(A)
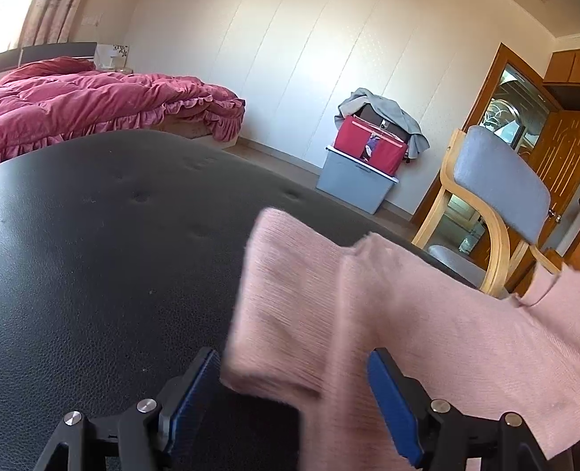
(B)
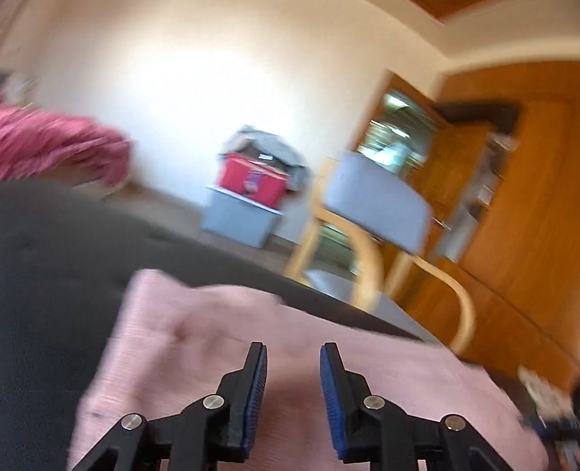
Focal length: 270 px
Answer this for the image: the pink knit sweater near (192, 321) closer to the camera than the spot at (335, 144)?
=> Yes
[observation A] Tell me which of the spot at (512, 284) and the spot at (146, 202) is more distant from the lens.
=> The spot at (512, 284)
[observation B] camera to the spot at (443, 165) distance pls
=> 2272 mm
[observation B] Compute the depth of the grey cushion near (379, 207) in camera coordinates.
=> 907 mm
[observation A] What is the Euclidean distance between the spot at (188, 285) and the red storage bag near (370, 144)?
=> 1931 mm
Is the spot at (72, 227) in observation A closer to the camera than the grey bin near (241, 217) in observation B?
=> Yes
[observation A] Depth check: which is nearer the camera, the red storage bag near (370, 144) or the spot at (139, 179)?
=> The spot at (139, 179)
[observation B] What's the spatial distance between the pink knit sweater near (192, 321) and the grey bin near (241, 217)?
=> 1937 mm
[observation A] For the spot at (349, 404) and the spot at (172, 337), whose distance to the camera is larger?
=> The spot at (172, 337)
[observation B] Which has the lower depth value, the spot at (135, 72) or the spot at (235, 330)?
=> The spot at (235, 330)
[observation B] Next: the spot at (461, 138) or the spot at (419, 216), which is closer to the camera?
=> The spot at (419, 216)
